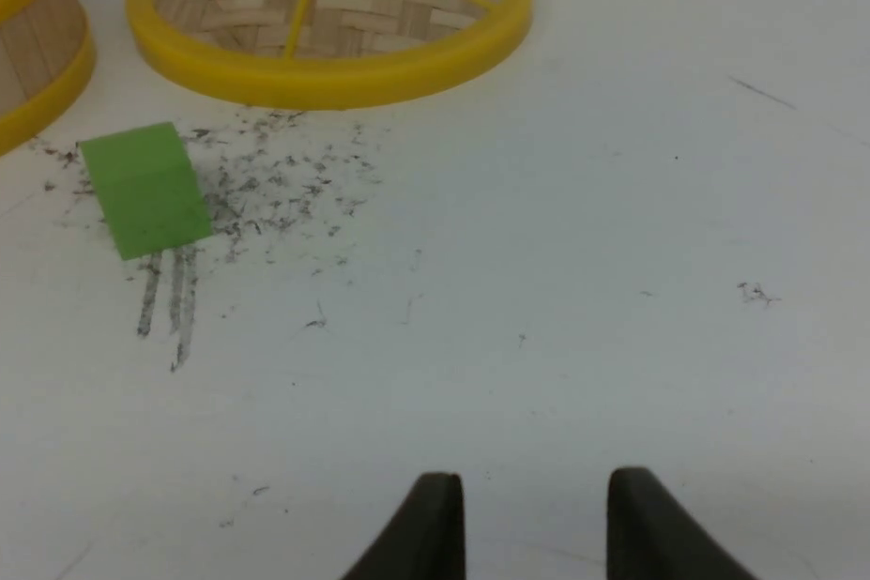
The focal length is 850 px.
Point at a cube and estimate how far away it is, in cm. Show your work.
Position in the image: (137, 159)
Edge pixels: (128, 131), (167, 248)
Span in pixels = √((167 - 128)² + (248 - 131)²) = 123 px
True span ≈ 4.6 cm
Depth = focal length × true span / span in pixels = 850 × 4.6 / 123 = 31.8 cm
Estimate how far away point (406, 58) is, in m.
0.41
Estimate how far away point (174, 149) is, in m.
0.32
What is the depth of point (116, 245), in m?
0.32
